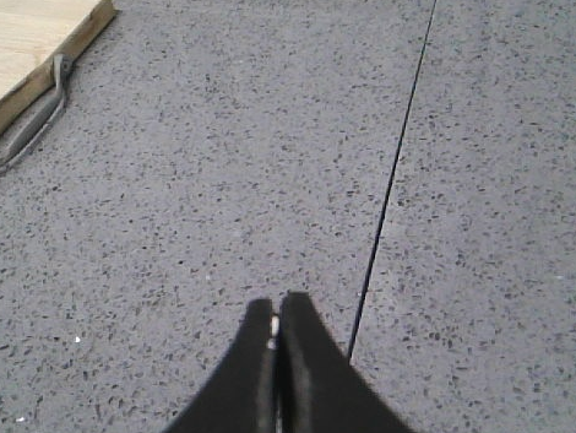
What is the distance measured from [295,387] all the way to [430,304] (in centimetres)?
17.3

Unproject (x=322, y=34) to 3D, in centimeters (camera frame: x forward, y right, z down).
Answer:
(37.1, 2.2, -11.3)

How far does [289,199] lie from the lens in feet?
0.95

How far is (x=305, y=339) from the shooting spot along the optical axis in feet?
0.31

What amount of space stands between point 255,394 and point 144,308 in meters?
0.19

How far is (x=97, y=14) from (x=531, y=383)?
1.099 ft

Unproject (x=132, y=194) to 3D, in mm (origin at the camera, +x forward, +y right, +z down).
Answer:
(303, -78, -11)

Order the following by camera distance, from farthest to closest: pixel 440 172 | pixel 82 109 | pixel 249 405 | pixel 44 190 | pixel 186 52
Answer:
pixel 186 52
pixel 82 109
pixel 44 190
pixel 440 172
pixel 249 405

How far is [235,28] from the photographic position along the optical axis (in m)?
0.39

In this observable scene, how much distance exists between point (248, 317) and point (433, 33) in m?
0.30

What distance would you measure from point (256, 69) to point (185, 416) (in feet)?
0.99

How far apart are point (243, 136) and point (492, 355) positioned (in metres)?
0.16

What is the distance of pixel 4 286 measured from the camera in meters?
0.28

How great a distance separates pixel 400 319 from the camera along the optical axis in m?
0.24

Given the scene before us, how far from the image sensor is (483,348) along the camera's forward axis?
0.23m

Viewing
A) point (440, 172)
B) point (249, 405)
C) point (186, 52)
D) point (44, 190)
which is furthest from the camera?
point (186, 52)

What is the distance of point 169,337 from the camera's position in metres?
0.25

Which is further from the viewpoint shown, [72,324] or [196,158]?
[196,158]

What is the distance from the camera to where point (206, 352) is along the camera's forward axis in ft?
0.80

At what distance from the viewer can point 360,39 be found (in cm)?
36.3

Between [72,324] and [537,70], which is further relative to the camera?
[537,70]

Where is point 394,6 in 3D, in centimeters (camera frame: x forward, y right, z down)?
(38.1, 6.8, -13.4)

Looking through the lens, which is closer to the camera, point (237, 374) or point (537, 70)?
point (237, 374)
